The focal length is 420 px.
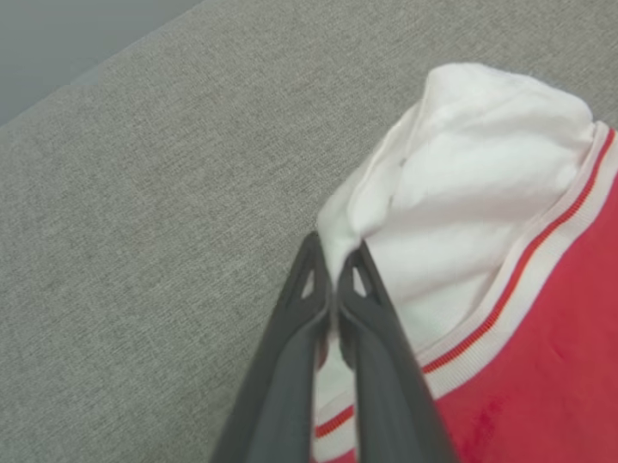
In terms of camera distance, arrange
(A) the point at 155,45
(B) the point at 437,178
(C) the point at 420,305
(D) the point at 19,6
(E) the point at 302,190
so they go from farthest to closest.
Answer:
(D) the point at 19,6 > (A) the point at 155,45 > (E) the point at 302,190 > (C) the point at 420,305 > (B) the point at 437,178

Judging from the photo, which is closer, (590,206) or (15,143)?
(590,206)

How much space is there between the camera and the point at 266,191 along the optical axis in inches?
7.13

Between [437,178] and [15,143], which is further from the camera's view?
[15,143]

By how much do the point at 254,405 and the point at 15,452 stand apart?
154 mm

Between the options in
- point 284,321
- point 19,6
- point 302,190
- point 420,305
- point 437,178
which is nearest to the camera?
point 284,321

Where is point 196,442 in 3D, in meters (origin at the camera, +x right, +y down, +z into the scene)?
(-0.040, 0.076, 0.153)

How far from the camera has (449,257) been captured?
0.134m

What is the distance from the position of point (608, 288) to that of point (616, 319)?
1.1 cm

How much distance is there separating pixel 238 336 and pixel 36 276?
3.76 inches

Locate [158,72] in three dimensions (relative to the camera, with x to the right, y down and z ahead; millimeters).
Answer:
(-80, -85, 221)

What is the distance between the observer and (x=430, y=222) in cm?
12.2

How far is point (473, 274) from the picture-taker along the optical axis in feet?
0.488

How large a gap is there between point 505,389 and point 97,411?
0.150m

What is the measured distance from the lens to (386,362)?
7.0cm

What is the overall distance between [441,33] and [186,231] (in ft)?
0.506

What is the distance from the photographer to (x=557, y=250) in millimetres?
156

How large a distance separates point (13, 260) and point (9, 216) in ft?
0.079

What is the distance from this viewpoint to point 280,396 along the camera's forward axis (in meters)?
0.065

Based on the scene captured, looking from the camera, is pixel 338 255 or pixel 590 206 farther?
pixel 590 206

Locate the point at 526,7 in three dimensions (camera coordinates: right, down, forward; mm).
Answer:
(109, -112, 200)

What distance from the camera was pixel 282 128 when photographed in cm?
19.2

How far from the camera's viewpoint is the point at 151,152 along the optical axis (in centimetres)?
19.7
